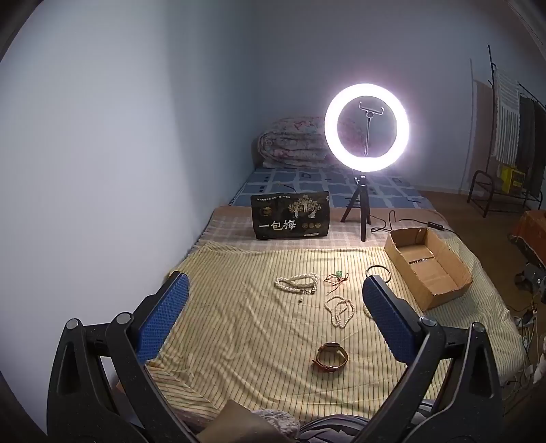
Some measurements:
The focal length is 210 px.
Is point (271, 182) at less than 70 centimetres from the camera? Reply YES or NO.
NO
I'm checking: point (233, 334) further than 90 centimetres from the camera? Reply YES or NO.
NO
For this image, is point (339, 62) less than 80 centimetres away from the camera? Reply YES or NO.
NO
